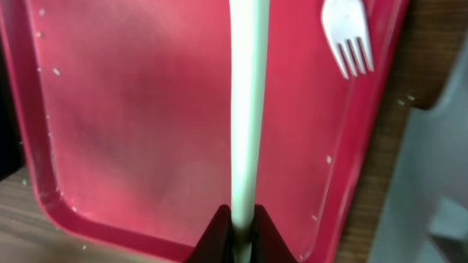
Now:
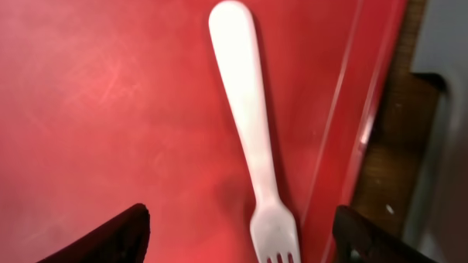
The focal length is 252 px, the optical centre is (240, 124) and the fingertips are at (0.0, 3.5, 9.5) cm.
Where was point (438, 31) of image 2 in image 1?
out of view
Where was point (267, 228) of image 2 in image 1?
[336, 17]
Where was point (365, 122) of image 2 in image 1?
out of view
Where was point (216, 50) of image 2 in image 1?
out of view
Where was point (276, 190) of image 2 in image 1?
out of view
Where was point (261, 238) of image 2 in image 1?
[332, 26]
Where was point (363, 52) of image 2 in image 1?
out of view
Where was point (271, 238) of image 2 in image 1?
[340, 26]
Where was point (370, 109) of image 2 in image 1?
out of view
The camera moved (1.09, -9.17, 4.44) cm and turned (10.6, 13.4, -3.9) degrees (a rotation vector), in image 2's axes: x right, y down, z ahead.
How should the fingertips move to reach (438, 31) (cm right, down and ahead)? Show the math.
Same point in image 1: out of view, so can't triangulate
Estimated depth ≈ 12.2 cm
Right of the camera ≈ 9.8 cm
Down from the camera ≈ -4.6 cm
From the fingertips = (right, down, depth) − fingertips = (9.8, -4.6, 12.2) − (0.0, 3.5, 9.5) = (9.8, -8.1, 2.7) cm
Is that point where the fingertips would close? no
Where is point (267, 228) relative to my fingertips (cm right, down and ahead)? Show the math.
Same point in image 1: (336, 17)
Lens distortion: small
Without the rotation = (336, 17) rotated by (-10.6, -13.4, 3.9) degrees = (274, 77)
Disparity in y = 77 − 228 = -151 px
Pixels from centre = 77 − 124 = -47 px
Depth = (focal length × move down − pixels from centre × move ahead) ÷ disparity = (252 × (-9.17) − (-47) × 4.44) ÷ (-151) = (-2310.84 − (-208.68)) ÷ (-151) = -2102.16 ÷ (-151) = 13.9 cm
Right of the camera = (x − centre x) × depth ÷ focal length = (267 − 240) × 13.9 ÷ 252 = 1.5 cm
Down from the camera = (y − centre y) × depth ÷ focal length = (228 − 124) × 13.9 ÷ 252 = 5.7 cm
From the fingertips = (right, down, depth) − fingertips = (1.5, 5.7, 13.9) − (0.0, 3.5, 9.5) = (1.5, 2.2, 4.4) cm
Is that point where the fingertips would close? no
